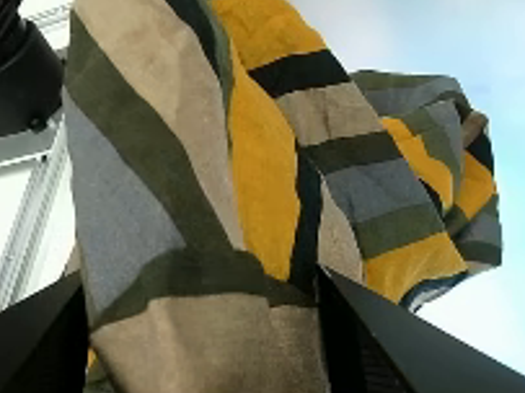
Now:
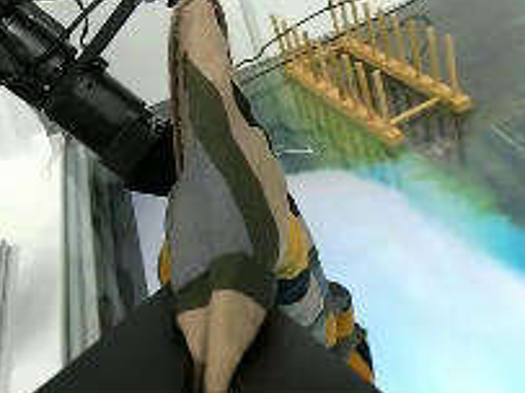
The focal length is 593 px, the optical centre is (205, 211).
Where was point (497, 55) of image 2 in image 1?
out of view
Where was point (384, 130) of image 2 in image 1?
out of view
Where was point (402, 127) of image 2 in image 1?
out of view
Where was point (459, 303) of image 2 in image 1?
out of view
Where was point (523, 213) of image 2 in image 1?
out of view
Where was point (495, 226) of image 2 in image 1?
out of view
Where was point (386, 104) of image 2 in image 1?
out of view
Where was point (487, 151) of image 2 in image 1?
out of view
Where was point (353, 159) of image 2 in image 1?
out of view
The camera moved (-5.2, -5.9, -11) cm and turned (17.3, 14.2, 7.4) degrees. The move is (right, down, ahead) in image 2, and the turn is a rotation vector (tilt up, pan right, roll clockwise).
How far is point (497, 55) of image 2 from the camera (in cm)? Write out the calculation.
In image 1: out of view, so can't triangulate
Depth by eye ≈ 86.4 cm
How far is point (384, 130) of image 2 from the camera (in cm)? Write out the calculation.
In image 1: out of view, so can't triangulate
Depth by eye ≈ 80.8 cm
